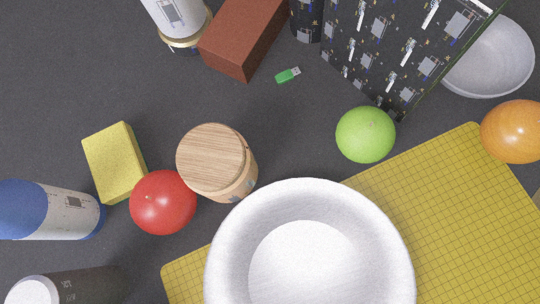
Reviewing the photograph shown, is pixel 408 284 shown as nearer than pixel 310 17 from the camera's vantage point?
Yes

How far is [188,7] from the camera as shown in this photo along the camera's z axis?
1.366 ft

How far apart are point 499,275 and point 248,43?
1.379 ft

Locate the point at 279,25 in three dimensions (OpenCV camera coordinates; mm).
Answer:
(15, -189, 478)

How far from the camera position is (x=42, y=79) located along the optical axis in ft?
1.671

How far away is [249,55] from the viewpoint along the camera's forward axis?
1.411 ft

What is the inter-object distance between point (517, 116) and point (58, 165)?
0.595 meters

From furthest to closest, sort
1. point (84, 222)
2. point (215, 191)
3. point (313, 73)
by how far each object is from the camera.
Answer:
point (313, 73)
point (84, 222)
point (215, 191)

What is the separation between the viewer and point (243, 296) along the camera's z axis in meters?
0.391

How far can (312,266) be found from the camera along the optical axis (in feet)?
1.296

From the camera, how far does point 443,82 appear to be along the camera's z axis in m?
0.413

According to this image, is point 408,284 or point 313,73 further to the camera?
point 313,73

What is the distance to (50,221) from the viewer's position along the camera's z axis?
34.5 centimetres

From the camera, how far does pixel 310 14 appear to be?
1.366 ft

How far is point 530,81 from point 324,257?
0.366 meters

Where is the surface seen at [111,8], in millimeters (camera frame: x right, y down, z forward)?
(-264, -238, 534)

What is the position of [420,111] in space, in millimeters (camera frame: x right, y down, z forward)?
(205, -55, 439)

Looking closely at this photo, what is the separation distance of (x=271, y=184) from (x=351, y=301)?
167mm

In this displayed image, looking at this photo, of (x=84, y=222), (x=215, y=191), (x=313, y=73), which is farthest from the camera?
(x=313, y=73)

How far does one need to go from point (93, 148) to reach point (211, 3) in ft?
0.943

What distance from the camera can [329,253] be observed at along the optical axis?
39.7 cm

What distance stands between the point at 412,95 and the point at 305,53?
0.178m

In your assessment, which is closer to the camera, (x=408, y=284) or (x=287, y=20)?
(x=408, y=284)
